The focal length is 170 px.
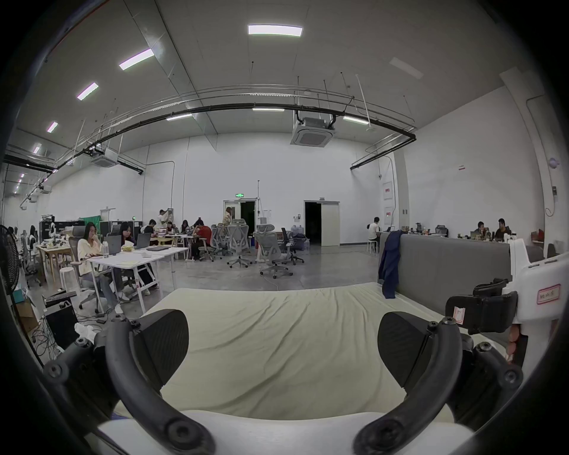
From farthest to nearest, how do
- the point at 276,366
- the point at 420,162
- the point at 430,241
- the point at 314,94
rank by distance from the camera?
the point at 420,162
the point at 314,94
the point at 430,241
the point at 276,366

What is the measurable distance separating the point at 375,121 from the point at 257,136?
5453 millimetres

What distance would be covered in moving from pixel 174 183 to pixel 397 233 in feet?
28.312

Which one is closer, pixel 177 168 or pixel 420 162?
pixel 420 162

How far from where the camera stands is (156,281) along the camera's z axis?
139.5 cm

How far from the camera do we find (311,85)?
3.910m

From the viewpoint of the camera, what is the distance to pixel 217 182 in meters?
7.069

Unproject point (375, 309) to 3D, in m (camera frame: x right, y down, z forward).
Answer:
(0.636, 0.568, 0.993)

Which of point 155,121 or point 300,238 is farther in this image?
point 300,238

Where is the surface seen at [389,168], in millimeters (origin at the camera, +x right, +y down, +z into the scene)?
(5208, -2959, 6986)

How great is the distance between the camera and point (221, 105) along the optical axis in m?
3.005

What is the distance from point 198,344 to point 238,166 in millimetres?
7518

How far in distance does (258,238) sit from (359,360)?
110.11 inches

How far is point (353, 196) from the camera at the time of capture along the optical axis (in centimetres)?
776.3

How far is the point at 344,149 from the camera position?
7629 mm

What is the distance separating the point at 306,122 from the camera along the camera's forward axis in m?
3.487

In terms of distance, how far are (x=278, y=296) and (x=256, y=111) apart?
6.603 meters

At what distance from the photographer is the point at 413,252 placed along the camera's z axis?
105.4cm

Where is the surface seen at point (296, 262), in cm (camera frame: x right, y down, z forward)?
(34.2, 95.1, 462.8)

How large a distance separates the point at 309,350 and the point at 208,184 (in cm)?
773.2

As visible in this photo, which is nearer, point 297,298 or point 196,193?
point 297,298

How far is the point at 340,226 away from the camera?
7.740 m

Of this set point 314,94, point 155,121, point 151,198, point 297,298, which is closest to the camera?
point 297,298
